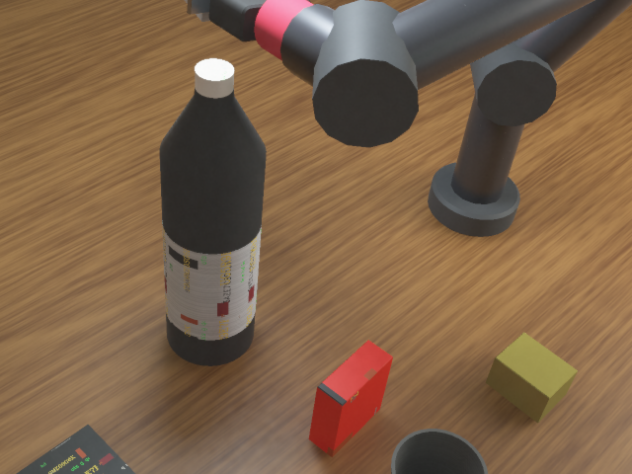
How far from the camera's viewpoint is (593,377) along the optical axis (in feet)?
2.853

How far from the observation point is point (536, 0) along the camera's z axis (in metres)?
0.702

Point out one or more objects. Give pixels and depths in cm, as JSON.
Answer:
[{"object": "bottle", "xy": [211, 221], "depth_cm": 70.2}, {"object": "box", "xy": [530, 376], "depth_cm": 81.0}]

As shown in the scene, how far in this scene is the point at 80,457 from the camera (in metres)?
0.734

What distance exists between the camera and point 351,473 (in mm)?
763

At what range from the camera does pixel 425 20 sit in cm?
66.9

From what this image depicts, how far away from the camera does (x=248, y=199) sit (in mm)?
703

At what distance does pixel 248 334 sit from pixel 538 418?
0.291m

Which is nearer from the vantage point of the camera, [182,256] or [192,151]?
[192,151]

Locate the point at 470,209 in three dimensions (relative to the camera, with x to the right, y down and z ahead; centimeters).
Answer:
(17.9, -3.1, 98.8)

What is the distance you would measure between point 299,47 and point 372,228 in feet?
1.166

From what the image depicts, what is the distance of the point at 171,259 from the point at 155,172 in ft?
1.009

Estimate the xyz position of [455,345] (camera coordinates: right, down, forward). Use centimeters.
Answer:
(14.5, 11.2, 88.4)

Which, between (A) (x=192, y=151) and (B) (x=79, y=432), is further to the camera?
(B) (x=79, y=432)

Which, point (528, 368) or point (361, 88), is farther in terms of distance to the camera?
point (528, 368)

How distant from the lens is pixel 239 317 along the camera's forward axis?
80.1cm

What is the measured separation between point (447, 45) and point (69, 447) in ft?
1.528

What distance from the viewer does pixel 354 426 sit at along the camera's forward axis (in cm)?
77.5
